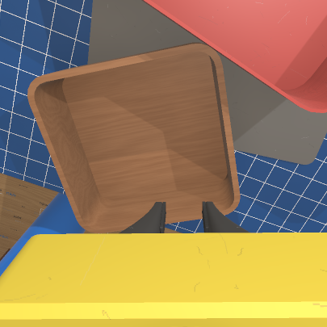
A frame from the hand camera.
Question: How far would I have to move to get from the bin at <139, 136> to pixel <98, 201> in a straight line?
a) 9.2 centimetres
b) 5.7 centimetres
Answer: a) 9.2 centimetres

Question: In this photo, does the bin at <139, 136> lie less than 16 centimetres from the point the shot was taken from?
a) Yes
b) No
Answer: b) No

Question: Pixel <148, 34> or pixel <98, 201>, farther from camera?
a) pixel <148, 34>
b) pixel <98, 201>
Answer: b) pixel <98, 201>

Question: Estimate the true distance between pixel <70, 129> and pixel <36, 203>.
a) 401.9 centimetres
b) 234.7 centimetres
c) 137.1 centimetres
Answer: c) 137.1 centimetres

Question: hey which is further back, pixel <36, 203> or pixel <70, 129>
a) pixel <36, 203>
b) pixel <70, 129>
Answer: a) pixel <36, 203>

Question: What's the z-distance of pixel <281, 259> from the camera?
a) 11.8 centimetres
b) 7.9 centimetres
Answer: b) 7.9 centimetres

Question: Measure how far pixel <43, 90> and pixel <281, 259> are from each other.
a) 47.6 centimetres
b) 23.8 centimetres
Answer: b) 23.8 centimetres

Question: What's the distance to pixel <63, 152> from the camera position?
a) 27.0 centimetres
b) 13.6 centimetres
Answer: a) 27.0 centimetres

